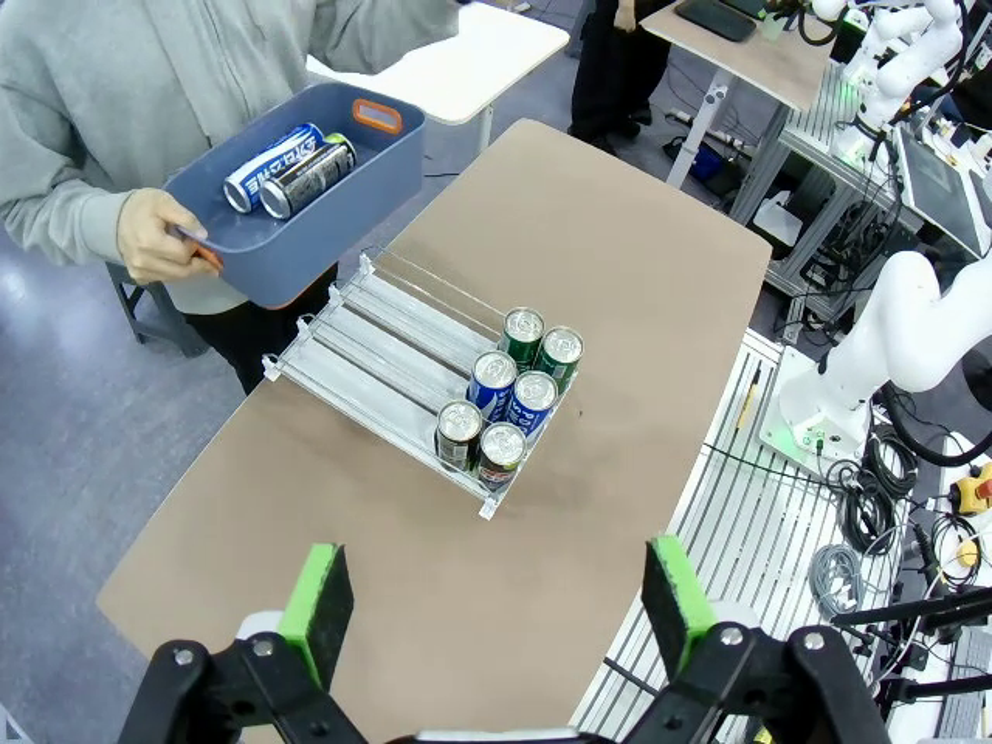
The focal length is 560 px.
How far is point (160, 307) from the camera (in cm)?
150.4
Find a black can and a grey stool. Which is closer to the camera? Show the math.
Black can: pixel (459, 419), depth ≈ 63.3 cm
Grey stool: pixel (174, 332), depth ≈ 161.5 cm
Comparison: 63.3 < 161.5
Answer: black can
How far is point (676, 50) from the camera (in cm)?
323.3
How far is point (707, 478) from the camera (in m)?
0.92
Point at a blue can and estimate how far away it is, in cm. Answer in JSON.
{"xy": [242, 186], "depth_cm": 56.3}
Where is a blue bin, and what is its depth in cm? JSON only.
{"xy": [270, 256], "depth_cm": 51.6}
